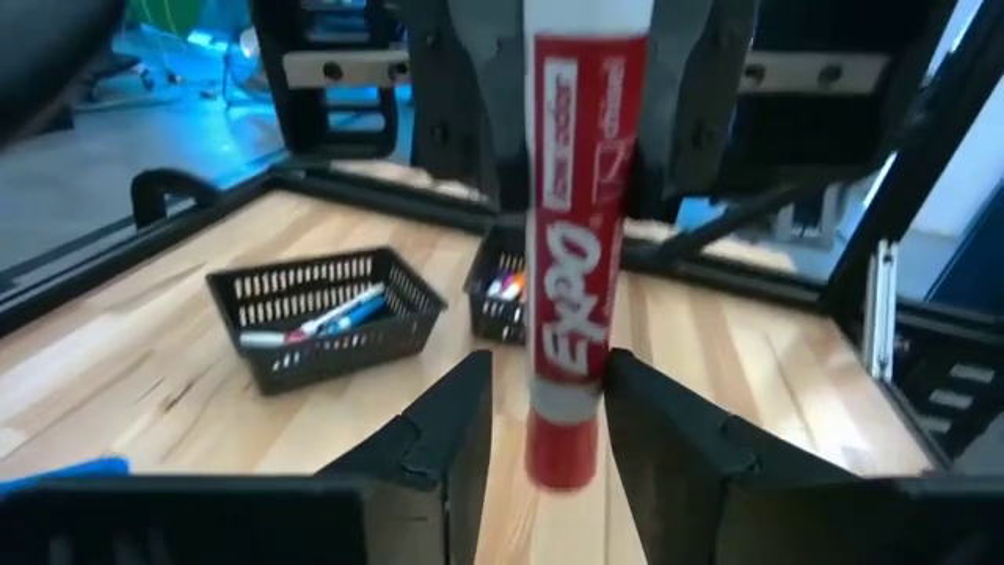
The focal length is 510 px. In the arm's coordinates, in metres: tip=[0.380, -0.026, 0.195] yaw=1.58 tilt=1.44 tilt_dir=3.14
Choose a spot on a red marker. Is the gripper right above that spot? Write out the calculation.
Red marker: pixel (571, 269)
Spot straight below the gripper: (552, 376)
Offset right in the image ≈ -0.001 m
Offset up in the image ≈ -0.005 m, after correcting for the viewing angle (in raw pixels, the point is above the landing spot)
Image right, in the arm's axes = (cos(yaw), sin(yaw)) = (cos(1.58), sin(1.58)) = (-0.009, 1.000)
Image up, in the arm's axes = (-sin(yaw), cos(yaw)) = (-1.000, -0.009)
Move = offset right × image right + offset up × image up = -0.001 × (-0.009, 1.000) + (-0.005) × (-1.000, -0.009) = (0.005, -0.001) m
New position = tip + move = (0.380, -0.026) + (0.005, -0.001) = (0.385, -0.027) m
Distance to move = √(0.005² + (-0.001)²) = 0.005 m
Lined up (within 0.02 m)? 0.005 < 0.02, so yes
